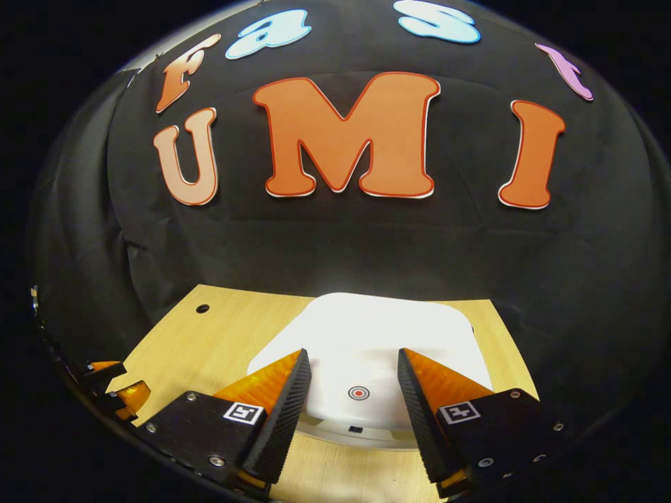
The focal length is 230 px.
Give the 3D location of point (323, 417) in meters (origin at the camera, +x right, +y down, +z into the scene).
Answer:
(-0.012, 0.139, 0.122)

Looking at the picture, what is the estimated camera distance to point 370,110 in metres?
0.318

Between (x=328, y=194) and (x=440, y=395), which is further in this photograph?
(x=328, y=194)

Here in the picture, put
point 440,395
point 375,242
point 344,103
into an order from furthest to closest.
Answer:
point 375,242
point 344,103
point 440,395

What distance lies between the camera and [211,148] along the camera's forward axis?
0.424 metres

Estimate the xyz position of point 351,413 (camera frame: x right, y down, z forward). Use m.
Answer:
(0.009, 0.133, 0.121)

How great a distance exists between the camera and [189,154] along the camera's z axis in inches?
17.48

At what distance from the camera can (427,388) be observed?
0.085 m

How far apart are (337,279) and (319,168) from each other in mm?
353

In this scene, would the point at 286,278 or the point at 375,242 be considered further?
the point at 286,278

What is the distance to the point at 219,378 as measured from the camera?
450mm

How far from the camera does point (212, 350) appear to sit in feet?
1.790

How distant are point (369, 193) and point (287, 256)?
304 mm

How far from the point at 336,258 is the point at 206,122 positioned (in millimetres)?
523

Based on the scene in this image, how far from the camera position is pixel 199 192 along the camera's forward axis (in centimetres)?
51.8

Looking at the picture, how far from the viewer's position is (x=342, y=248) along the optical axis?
1.799 ft

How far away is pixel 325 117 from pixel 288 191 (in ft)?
0.646
